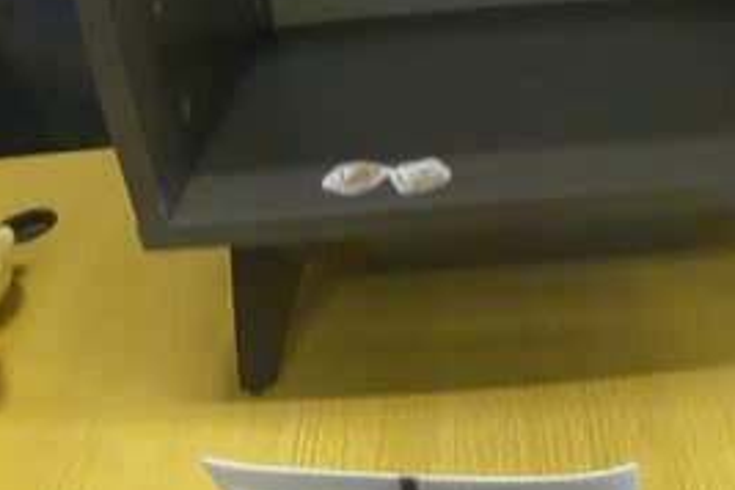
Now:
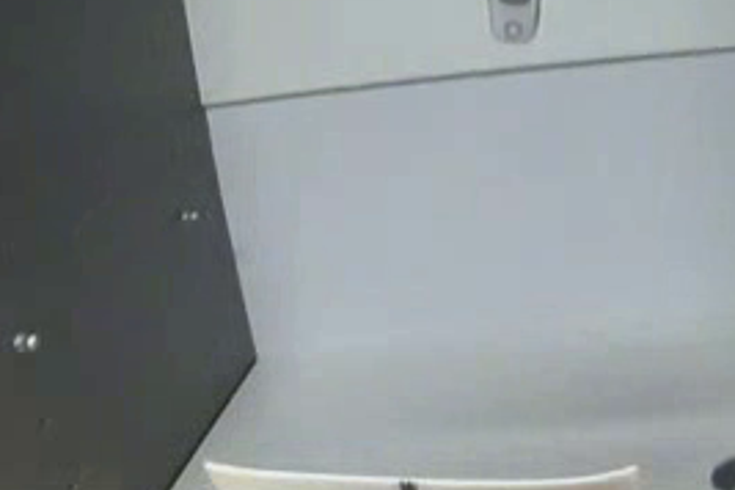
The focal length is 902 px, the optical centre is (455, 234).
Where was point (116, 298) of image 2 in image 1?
out of view
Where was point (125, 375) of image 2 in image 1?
out of view
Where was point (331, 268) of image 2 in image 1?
out of view
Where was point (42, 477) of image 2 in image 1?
out of view
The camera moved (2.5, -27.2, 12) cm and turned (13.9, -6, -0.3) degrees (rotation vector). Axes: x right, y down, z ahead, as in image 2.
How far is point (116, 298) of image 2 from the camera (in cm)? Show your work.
In image 1: out of view, so can't triangulate
Depth ≈ 33.7 cm
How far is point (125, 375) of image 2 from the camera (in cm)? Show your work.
In image 1: out of view, so can't triangulate
Depth ≈ 33.3 cm
